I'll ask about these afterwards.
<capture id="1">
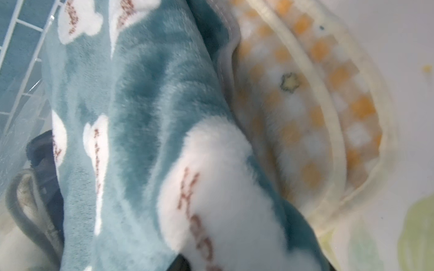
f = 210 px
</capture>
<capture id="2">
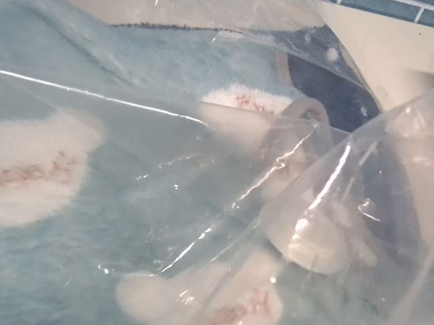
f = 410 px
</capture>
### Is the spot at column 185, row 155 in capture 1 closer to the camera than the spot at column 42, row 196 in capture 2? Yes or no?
yes

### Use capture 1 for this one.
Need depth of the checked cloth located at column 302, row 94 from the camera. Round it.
6 in

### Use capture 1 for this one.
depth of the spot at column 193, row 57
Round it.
5 in

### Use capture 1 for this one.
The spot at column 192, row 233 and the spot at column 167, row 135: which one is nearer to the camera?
the spot at column 192, row 233

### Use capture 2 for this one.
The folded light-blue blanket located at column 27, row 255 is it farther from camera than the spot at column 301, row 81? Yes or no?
no

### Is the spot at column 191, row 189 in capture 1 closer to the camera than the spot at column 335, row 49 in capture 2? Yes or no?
yes

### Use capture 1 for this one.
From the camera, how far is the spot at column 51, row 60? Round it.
9 in

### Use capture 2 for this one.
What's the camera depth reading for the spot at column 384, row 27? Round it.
19 in

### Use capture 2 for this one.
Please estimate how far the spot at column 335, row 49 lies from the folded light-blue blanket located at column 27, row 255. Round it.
8 in

